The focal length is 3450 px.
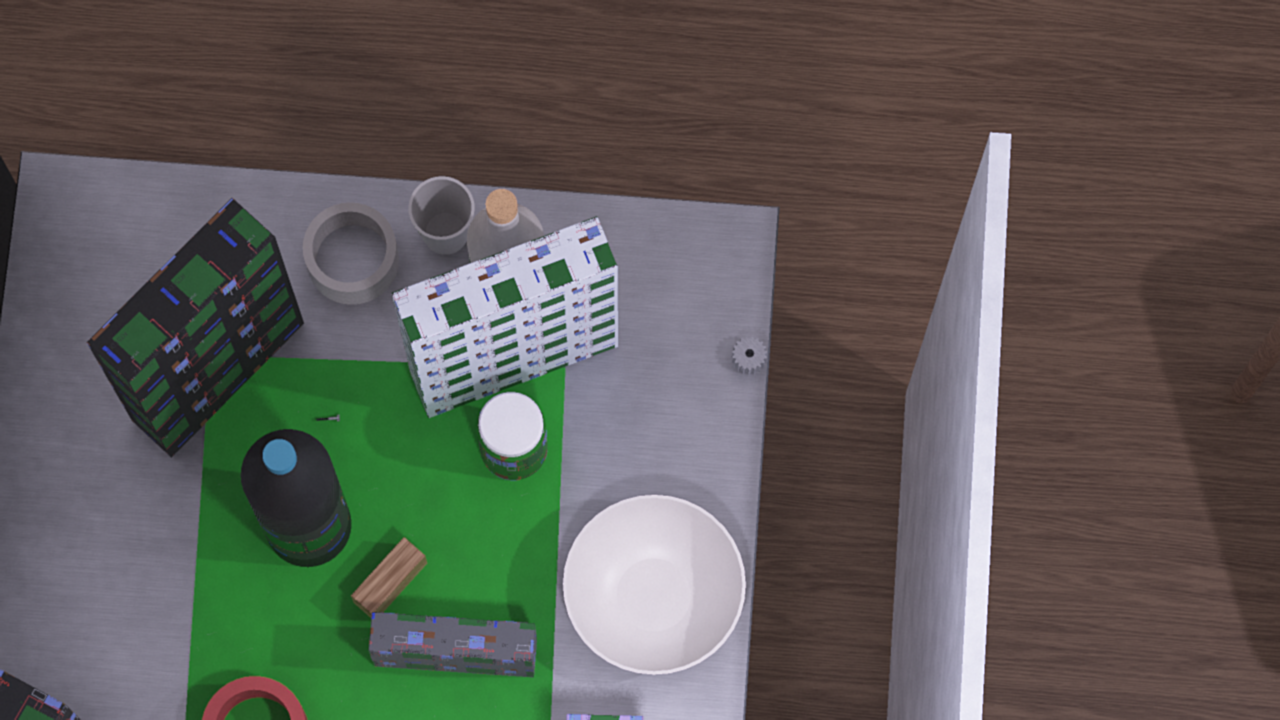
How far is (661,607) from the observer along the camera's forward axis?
348.5 centimetres

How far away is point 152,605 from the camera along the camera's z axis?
3.487 metres

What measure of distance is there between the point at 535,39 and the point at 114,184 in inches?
38.93

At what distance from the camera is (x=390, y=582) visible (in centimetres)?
345.2

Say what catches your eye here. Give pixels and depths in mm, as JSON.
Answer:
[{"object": "box", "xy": [453, 644], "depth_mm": 3387}, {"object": "gear", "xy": [751, 349], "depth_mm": 3538}]

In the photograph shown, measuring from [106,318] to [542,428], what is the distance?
0.487 meters

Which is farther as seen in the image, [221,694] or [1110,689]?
[1110,689]

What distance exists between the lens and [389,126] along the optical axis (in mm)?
4437

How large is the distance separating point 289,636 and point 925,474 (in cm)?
80.6

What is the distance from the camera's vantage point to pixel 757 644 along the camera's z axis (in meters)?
4.268

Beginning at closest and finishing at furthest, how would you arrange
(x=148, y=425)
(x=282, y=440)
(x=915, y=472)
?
(x=282, y=440)
(x=148, y=425)
(x=915, y=472)

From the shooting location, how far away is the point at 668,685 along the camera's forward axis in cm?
346.9

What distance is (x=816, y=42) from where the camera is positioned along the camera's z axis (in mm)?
4469

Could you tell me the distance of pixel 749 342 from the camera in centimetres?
353.8

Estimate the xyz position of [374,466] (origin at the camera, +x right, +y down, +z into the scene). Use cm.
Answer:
(-27.1, 10.9, 352.4)

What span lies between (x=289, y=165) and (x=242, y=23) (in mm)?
204

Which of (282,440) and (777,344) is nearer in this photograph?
(282,440)

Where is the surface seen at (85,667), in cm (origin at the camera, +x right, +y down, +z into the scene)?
(-55.7, 30.9, 347.1)
